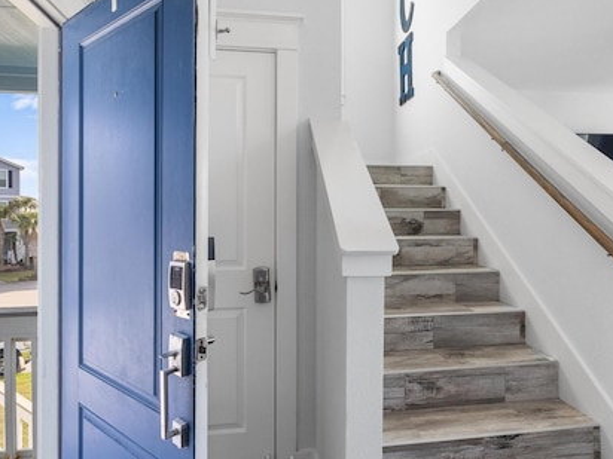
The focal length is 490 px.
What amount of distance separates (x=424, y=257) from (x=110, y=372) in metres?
1.94

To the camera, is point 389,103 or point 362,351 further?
point 389,103

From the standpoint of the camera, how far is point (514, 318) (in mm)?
2499

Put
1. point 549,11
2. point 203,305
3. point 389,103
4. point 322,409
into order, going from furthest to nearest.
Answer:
point 389,103, point 549,11, point 322,409, point 203,305

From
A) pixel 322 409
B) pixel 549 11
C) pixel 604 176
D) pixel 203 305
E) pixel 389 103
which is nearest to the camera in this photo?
pixel 203 305

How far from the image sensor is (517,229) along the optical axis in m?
2.60

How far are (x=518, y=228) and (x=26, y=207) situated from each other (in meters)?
2.63

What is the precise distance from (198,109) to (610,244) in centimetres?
153

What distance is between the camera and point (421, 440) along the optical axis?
189 centimetres

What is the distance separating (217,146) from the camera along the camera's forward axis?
244cm

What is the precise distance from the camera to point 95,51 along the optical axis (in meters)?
1.68

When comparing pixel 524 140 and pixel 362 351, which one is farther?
pixel 524 140

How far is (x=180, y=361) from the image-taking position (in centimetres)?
128

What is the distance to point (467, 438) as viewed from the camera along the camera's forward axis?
75.1 inches

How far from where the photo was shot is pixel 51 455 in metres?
2.01

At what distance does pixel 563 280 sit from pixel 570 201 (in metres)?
0.41

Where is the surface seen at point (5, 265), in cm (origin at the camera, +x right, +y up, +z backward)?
(-164, -19, -284)

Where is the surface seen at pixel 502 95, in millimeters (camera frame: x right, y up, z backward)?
(1106, 755, -2670)

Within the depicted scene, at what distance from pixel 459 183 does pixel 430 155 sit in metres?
0.63

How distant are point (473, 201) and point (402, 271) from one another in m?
0.75

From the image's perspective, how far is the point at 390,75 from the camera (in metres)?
4.98

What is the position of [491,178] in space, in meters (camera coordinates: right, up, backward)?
(1.11, 0.30, -2.85)
